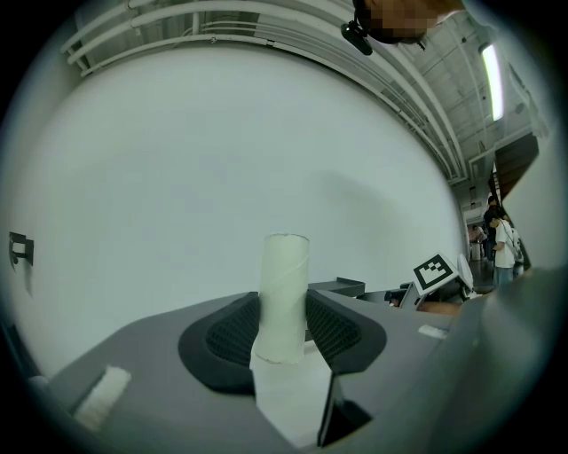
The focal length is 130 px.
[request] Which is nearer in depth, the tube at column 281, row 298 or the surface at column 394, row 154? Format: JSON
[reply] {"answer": "tube at column 281, row 298"}
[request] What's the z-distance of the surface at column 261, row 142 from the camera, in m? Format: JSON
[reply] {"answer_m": 0.309}
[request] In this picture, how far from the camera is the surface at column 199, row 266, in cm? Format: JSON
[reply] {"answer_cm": 21.9}
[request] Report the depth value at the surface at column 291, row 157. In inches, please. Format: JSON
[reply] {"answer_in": 12.9}
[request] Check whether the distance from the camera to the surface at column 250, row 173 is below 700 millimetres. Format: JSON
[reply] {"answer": true}
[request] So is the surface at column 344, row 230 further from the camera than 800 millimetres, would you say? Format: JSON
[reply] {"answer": false}
